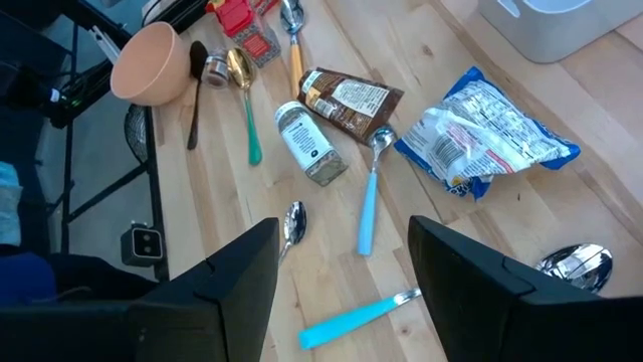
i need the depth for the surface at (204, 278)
about 6.6 centimetres
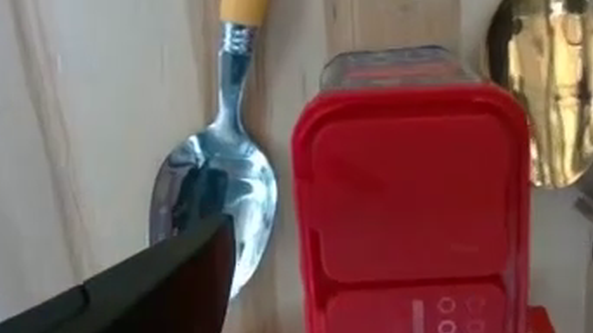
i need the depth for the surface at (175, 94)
about 19.3 centimetres
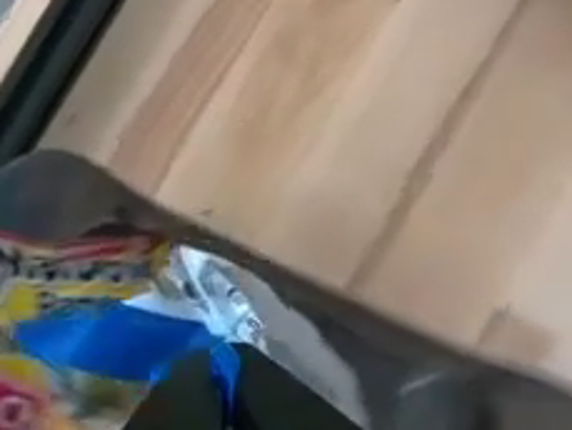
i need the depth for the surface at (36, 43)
about 31.5 centimetres
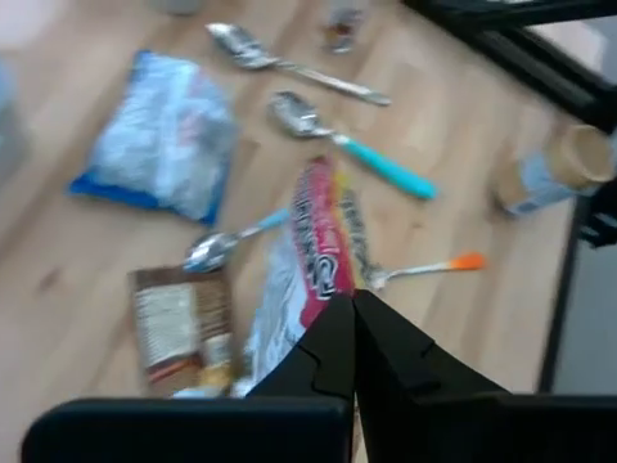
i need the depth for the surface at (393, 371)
about 6.6 centimetres
